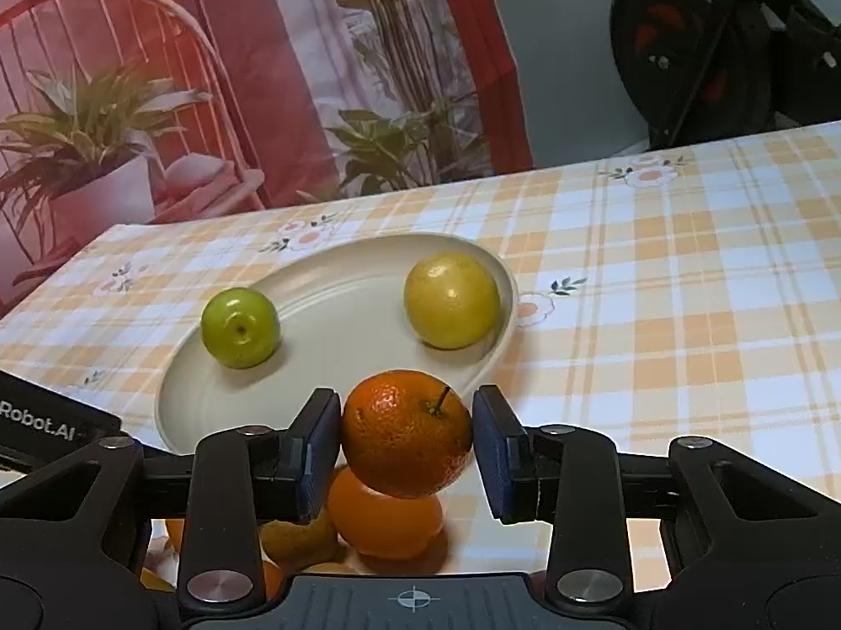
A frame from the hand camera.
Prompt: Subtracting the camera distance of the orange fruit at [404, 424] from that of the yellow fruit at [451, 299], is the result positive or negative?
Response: positive

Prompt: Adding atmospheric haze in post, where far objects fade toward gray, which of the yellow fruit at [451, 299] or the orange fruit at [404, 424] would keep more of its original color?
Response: the orange fruit

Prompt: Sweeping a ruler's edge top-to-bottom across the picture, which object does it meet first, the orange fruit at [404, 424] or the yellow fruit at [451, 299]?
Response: the yellow fruit

